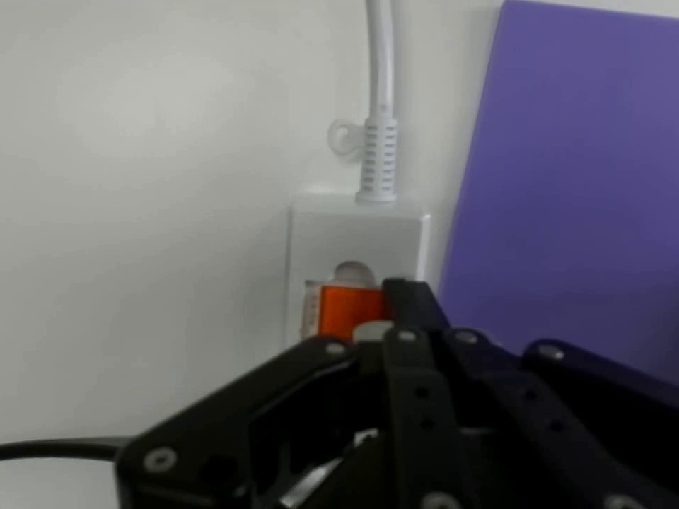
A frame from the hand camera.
- nearer the camera? the point at (126, 149) or the point at (405, 433)
- the point at (405, 433)
- How long would a straight line from the point at (126, 194) to the point at (677, 86) be? Roughly is fine.
- 0.22 m
- The point at (246, 389) or the point at (677, 86): which one is nearer the camera?
- the point at (246, 389)
- How far does the point at (182, 76) lie from the point of view of this shot? Roughly is fine.
- 0.21 m
- In three-dimensional space, how far apart are the point at (246, 389) and the point at (182, 76)? Roughly is fine.
- 0.15 m
- How far from the camera would you say the point at (553, 203) is? Roughly is fine.
- 0.21 m
- Estimate how far from the lens the point at (126, 194) is. Roughly is fine.
- 0.22 m
